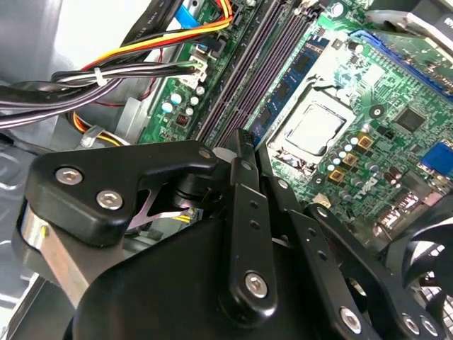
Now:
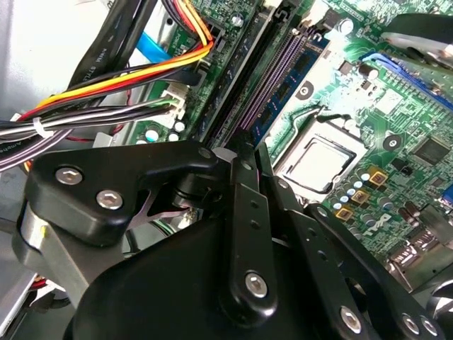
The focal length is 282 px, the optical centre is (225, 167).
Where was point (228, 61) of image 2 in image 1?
[241, 37]
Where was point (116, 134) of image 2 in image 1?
[143, 100]
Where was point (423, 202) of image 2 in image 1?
[404, 167]
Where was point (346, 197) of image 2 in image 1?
[338, 160]
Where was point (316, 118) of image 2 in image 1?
[312, 87]
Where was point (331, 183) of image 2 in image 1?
[325, 147]
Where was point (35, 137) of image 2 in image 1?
[92, 85]
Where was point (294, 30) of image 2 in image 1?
[295, 11]
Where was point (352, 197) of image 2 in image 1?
[343, 159]
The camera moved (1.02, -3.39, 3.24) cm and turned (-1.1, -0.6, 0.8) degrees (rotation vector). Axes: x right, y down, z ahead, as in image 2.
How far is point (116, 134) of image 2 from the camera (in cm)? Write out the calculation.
Same point in image 1: (143, 100)
Lens distortion: small
With the camera's turn undone = (143, 100) rotated by (1.1, 0.6, -0.8) degrees = (145, 96)
Disparity in y = 96 - 134 = -38 px
Pixels from centre = 96 - 167 = -71 px
Depth = (focal length * move down - pixels from centre * move ahead) / disparity = (282 * (-3.39) - (-71) * 3.24) / (-38) = (-955.98 - (-230.04)) / (-38) = -725.94 / (-38) = 19.1 cm
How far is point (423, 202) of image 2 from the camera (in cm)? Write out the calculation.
Same point in image 1: (404, 167)
Lens distortion: small
With the camera's turn undone = (404, 167) rotated by (1.1, 0.6, -0.8) degrees = (408, 159)
Disparity in y = 159 - 202 = -43 px
Pixels from centre = 159 - 167 = -8 px
Depth = (focal length * move down - pixels from centre * move ahead) / disparity = (282 * (-3.39) - (-8) * 3.24) / (-43) = (-955.98 - (-25.92)) / (-43) = -930.06 / (-43) = 21.6 cm
